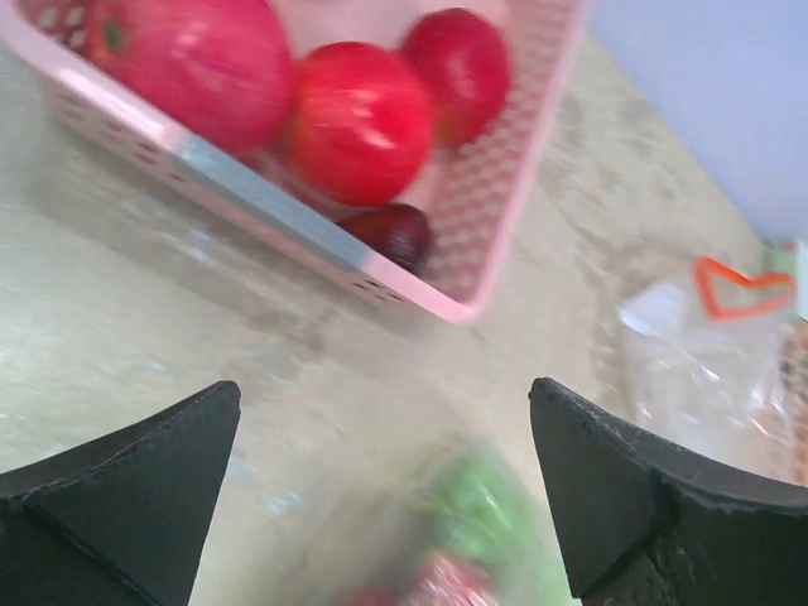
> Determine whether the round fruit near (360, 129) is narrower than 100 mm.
yes
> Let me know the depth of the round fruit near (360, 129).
220 mm
